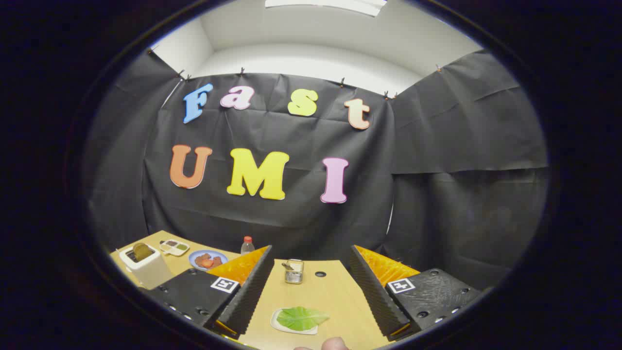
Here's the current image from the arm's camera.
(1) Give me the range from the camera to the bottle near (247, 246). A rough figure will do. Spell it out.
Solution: Fifty-three centimetres
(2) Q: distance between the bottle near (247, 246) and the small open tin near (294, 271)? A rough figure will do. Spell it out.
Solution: Twenty-three centimetres
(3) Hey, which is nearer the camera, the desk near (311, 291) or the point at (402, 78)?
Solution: The desk near (311, 291)
